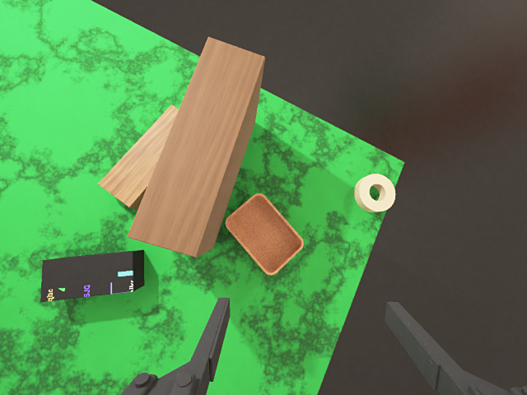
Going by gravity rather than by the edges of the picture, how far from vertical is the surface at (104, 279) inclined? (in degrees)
90°
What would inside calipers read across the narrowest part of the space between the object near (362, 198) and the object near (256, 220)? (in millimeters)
134 millimetres
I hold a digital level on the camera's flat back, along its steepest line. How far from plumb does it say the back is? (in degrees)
79°
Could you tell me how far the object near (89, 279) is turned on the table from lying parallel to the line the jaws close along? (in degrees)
6°
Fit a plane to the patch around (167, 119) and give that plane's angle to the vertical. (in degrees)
90°
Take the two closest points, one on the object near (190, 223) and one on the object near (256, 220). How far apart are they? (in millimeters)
8 millimetres
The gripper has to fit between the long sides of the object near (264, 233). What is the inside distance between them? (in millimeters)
74 millimetres
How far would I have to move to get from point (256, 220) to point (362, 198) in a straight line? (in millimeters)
195 millimetres
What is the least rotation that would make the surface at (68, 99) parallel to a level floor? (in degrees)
0°
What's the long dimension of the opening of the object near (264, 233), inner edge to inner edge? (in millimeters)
110 millimetres
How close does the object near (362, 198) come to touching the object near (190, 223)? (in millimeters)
217 millimetres
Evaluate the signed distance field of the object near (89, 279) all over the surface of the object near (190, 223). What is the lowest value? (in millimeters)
50 millimetres
